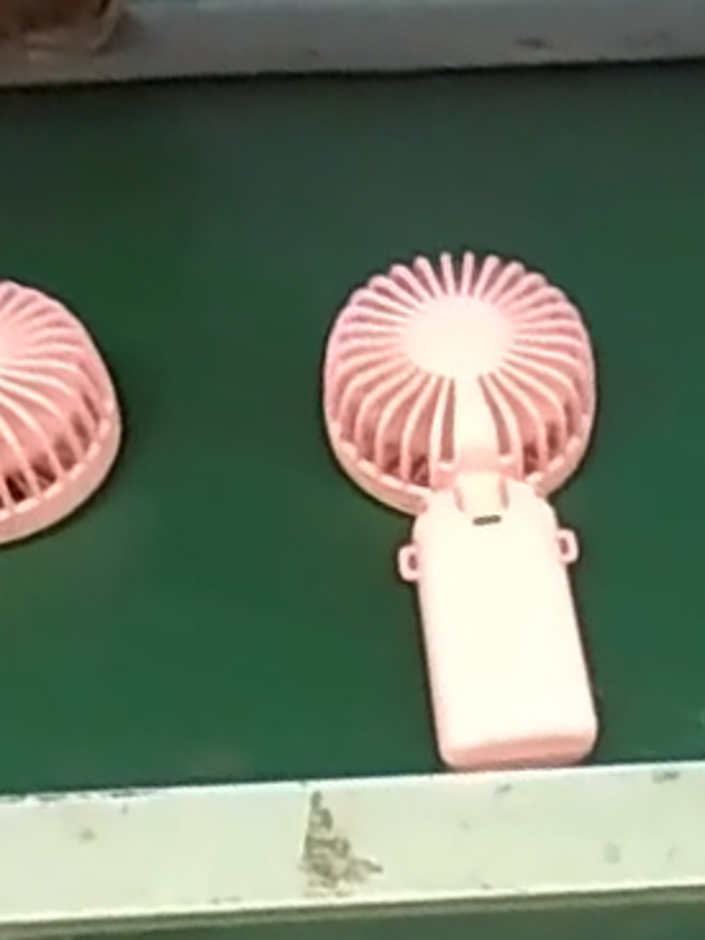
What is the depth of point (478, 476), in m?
0.476
